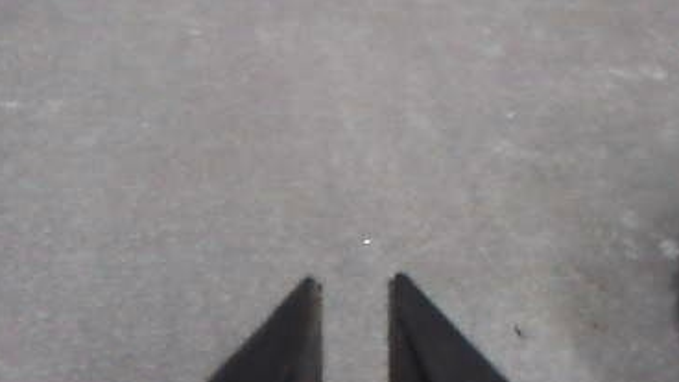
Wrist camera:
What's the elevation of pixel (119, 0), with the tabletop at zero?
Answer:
0.000 meters
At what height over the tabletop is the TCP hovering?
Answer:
0.118 meters
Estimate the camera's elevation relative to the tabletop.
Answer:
0.209 meters
